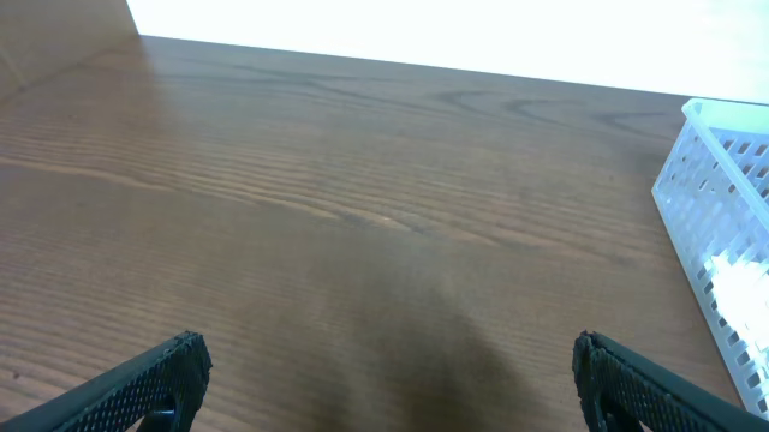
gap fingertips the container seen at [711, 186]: 0.301 m
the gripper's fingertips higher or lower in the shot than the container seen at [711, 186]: lower
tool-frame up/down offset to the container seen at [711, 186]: down 0.030 m
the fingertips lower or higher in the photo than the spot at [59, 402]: higher
